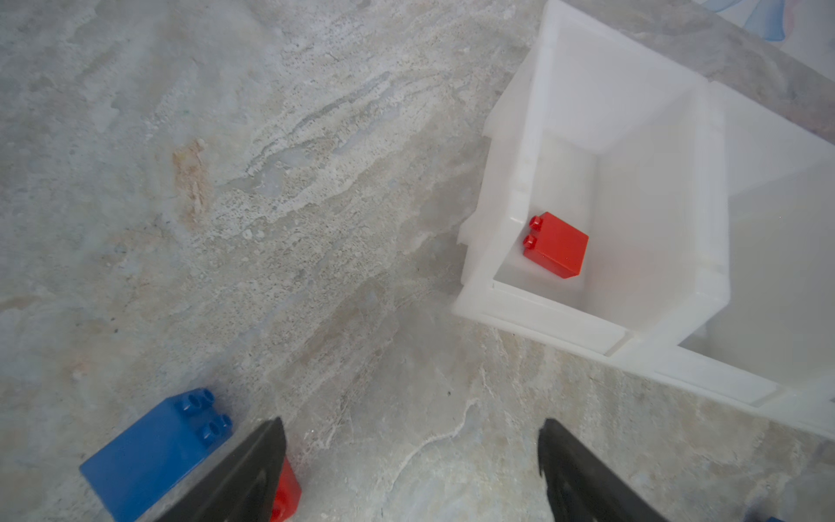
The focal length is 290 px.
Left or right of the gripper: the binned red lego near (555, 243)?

right

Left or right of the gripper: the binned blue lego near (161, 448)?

left

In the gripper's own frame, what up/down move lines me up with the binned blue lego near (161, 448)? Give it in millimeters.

39 down

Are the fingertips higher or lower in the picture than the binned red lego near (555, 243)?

lower

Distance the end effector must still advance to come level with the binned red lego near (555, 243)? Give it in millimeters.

136

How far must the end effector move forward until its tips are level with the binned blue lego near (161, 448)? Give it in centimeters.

2.3

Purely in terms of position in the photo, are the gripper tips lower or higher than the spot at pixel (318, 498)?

higher

